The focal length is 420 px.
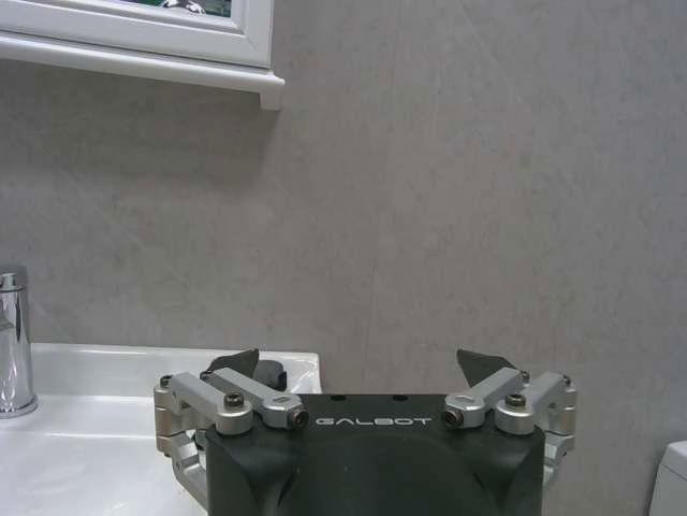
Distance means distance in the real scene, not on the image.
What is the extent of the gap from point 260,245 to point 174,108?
0.225m

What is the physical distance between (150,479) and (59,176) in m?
0.416

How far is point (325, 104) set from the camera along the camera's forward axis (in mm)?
609

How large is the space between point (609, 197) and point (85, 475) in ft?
2.843

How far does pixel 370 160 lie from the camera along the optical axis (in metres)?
0.631

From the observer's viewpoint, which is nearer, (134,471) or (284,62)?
(134,471)

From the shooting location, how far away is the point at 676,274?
28.87 inches

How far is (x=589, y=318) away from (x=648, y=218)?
19.8 centimetres

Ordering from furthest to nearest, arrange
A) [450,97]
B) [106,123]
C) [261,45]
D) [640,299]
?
[640,299], [450,97], [106,123], [261,45]

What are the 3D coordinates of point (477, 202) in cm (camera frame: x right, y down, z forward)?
(22.3, -9.4, 66.5)

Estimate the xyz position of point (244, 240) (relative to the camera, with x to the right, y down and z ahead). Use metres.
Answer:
(-0.138, -0.032, 0.620)

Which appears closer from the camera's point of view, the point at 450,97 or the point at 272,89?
the point at 272,89

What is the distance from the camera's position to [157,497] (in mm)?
485

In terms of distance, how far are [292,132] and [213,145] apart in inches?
4.52

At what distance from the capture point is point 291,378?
61.3 centimetres

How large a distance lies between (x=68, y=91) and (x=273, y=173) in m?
0.290

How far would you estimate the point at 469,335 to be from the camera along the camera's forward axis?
0.699 metres

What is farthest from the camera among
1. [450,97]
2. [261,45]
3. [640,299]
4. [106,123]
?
[640,299]

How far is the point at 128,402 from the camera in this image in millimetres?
586

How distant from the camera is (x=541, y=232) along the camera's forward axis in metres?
0.687

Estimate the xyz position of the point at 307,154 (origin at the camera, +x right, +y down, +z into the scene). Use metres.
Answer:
(-0.044, -0.158, 0.616)

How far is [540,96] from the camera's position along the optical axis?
652mm

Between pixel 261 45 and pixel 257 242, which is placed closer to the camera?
pixel 261 45
